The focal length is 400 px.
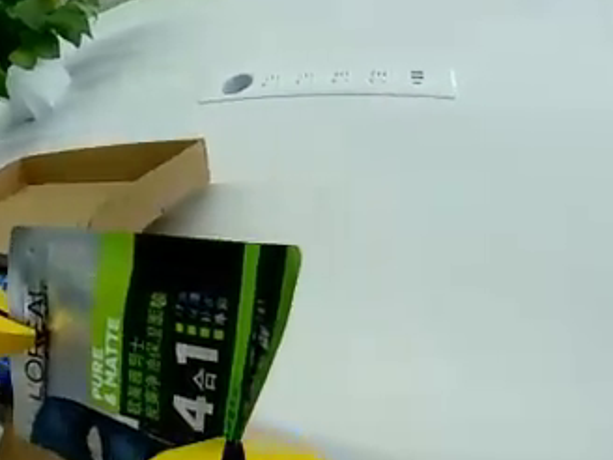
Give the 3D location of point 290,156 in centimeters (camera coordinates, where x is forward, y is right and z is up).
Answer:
(35.5, -1.3, 6.7)

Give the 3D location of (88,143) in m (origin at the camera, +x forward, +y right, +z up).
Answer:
(0.482, -0.298, 0.130)

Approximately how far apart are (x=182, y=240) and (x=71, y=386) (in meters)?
0.09

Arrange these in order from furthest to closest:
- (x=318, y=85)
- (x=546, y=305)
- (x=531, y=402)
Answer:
(x=318, y=85) > (x=546, y=305) > (x=531, y=402)

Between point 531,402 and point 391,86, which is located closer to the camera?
point 531,402

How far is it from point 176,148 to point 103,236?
0.670ft

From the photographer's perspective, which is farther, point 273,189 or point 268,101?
point 268,101

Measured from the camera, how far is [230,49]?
52.8cm

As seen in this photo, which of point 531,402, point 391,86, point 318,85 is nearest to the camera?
point 531,402

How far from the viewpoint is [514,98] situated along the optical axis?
340 millimetres

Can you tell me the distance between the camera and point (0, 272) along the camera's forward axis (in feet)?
0.95

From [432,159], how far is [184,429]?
0.899 ft

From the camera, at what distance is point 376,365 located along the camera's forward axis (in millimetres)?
228

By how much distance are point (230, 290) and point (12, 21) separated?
665mm

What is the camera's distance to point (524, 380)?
20.0 cm

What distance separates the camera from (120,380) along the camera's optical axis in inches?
5.34

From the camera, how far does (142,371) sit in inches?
5.23

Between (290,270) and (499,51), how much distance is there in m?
0.42

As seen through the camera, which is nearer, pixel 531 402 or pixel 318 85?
pixel 531 402

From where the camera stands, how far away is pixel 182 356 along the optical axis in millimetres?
129

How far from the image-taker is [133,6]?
0.91 meters

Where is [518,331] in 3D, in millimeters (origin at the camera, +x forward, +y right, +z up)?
(218, 137, -59)

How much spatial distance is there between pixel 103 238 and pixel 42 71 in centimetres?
66.2
